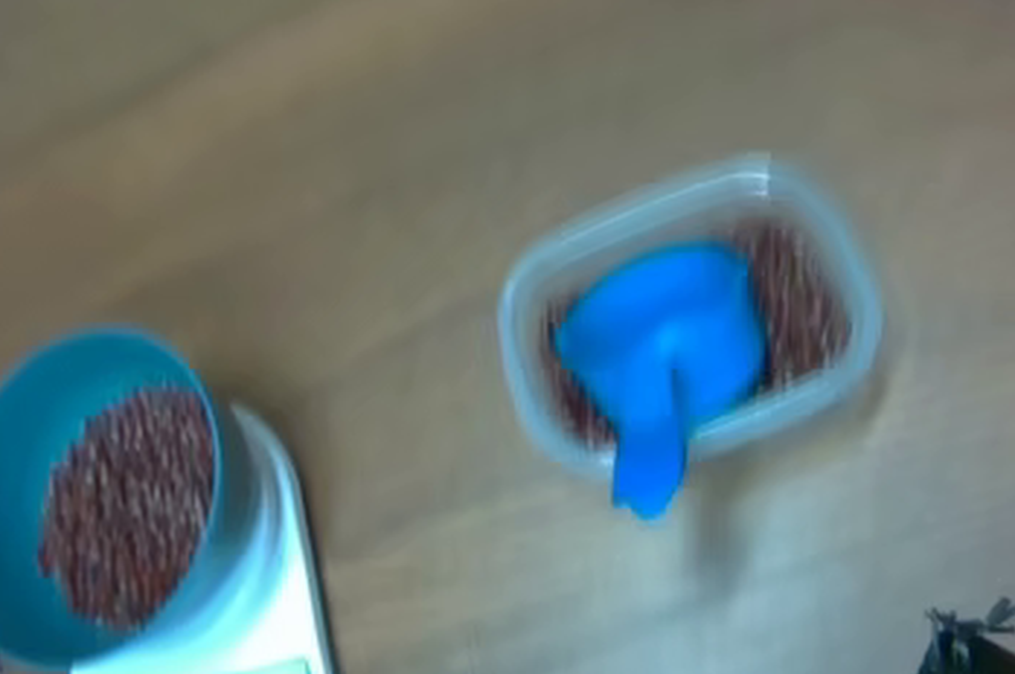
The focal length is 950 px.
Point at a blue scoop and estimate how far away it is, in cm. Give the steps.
Location: (658, 344)
Endpoints: (597, 406), (762, 342)
Size in the image = √((762 - 597)² + (406 - 342)²) = 177 px
Real size ≈ 7.6 cm
Distance = focal length · real size / size in the image = 950 · 7.6 / 177 = 40.8 cm
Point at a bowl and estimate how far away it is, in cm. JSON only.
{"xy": [82, 373], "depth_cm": 51.0}
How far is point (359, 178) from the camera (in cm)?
58.7
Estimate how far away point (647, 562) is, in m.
0.457
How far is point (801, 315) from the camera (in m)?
0.430
